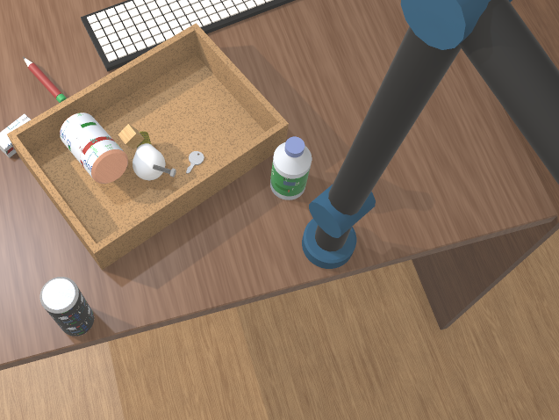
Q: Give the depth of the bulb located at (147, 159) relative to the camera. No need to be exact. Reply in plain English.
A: About 113 centimeters.
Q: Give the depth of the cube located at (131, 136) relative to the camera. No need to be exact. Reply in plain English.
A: About 113 centimeters.
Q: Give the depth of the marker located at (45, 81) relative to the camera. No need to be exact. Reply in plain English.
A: About 122 centimeters.
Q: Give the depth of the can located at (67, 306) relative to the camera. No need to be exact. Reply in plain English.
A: About 94 centimeters.
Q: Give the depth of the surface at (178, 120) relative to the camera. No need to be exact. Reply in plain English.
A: About 122 centimeters.
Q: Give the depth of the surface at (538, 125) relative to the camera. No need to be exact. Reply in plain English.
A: About 56 centimeters.
